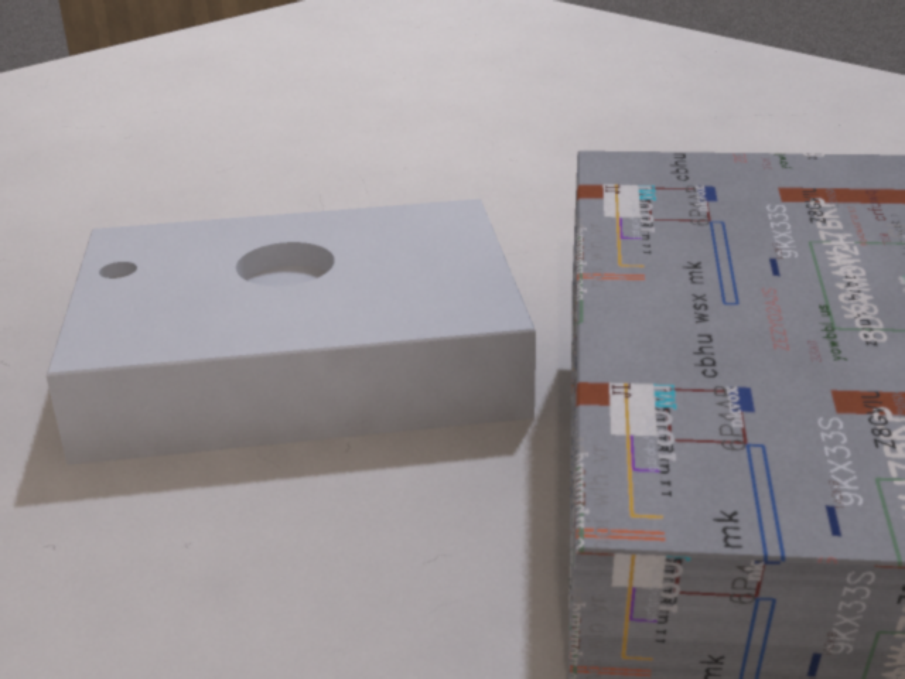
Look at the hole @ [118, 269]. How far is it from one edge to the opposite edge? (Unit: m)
0.009 m
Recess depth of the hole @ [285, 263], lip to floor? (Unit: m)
0.007 m
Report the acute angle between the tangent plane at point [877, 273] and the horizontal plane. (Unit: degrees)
8 deg
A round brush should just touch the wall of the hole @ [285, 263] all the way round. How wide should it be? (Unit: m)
0.024 m
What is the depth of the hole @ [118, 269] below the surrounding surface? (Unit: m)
0.004 m
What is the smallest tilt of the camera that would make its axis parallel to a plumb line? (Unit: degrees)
60 deg
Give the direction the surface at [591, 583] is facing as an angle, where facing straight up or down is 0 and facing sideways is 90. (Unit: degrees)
82 deg
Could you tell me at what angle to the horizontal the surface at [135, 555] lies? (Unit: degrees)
0 deg
